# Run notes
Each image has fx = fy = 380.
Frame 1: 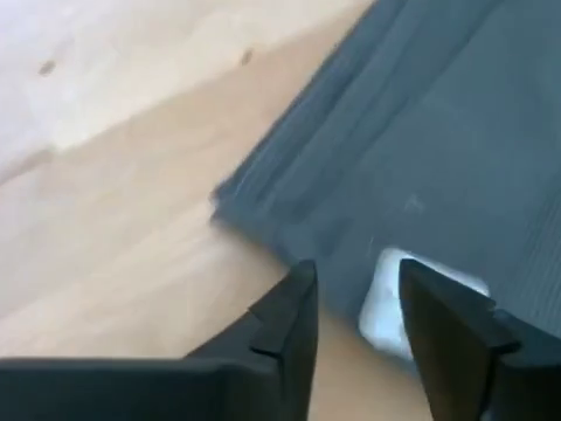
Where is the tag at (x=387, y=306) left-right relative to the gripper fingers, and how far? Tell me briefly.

Close to 1.7 cm to the right.

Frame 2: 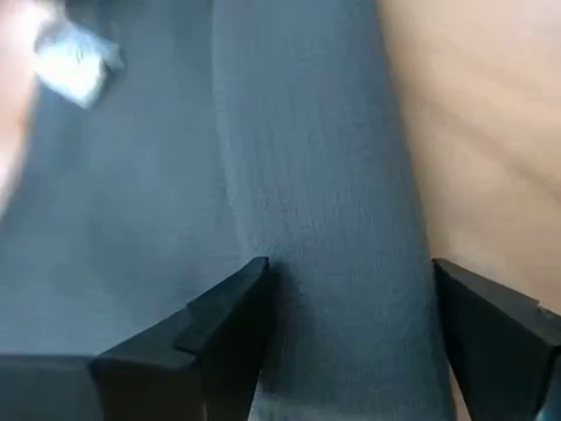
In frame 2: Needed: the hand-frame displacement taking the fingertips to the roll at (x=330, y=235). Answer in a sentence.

Move the gripper 0.7 cm to the left, 0.9 cm up and 1.0 cm forward.

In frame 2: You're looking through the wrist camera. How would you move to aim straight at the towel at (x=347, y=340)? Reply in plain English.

0.2 cm to the left and 1.5 cm down in the end effector's frame.

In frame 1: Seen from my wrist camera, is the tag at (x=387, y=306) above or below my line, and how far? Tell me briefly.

3.5 cm down relative to the gripper axis.

